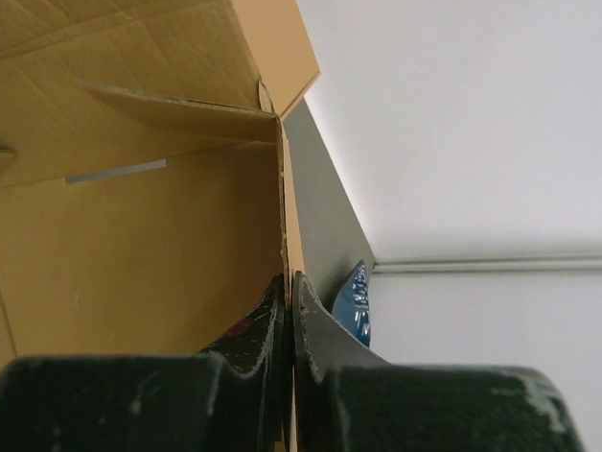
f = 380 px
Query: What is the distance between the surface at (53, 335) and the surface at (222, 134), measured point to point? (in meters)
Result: 0.139 meters
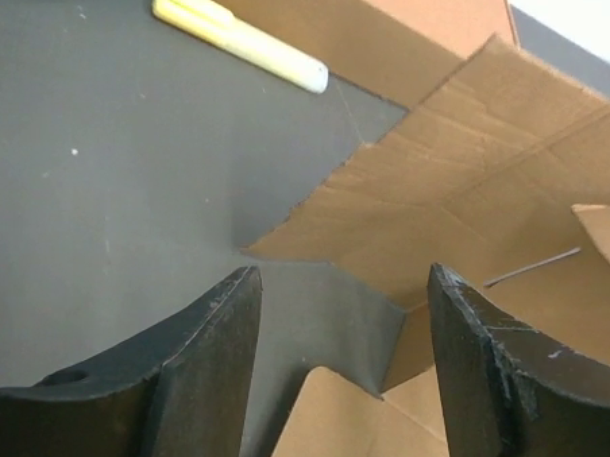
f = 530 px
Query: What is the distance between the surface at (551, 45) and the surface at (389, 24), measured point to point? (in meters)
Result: 0.401 meters
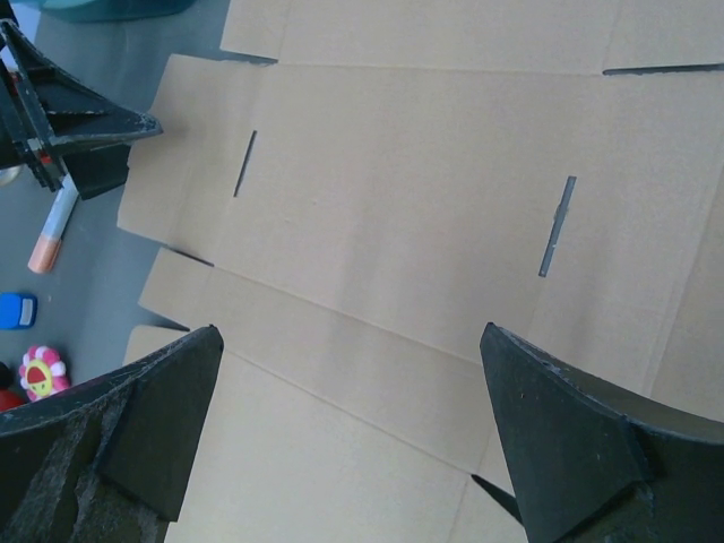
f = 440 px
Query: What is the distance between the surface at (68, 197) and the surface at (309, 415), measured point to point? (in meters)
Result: 0.396 meters
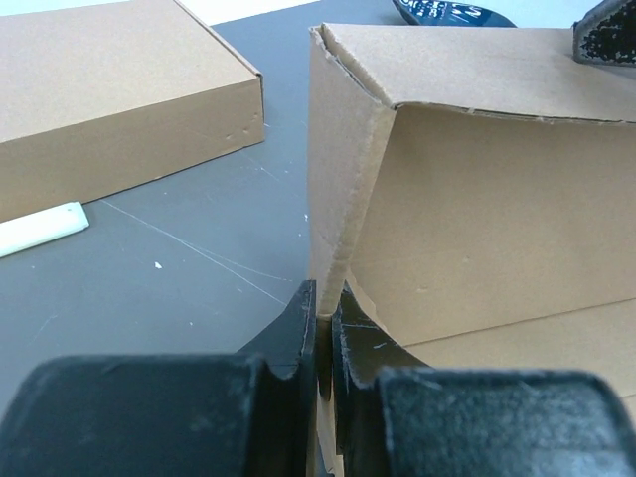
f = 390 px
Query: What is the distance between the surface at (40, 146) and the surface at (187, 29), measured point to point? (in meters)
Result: 0.179 meters
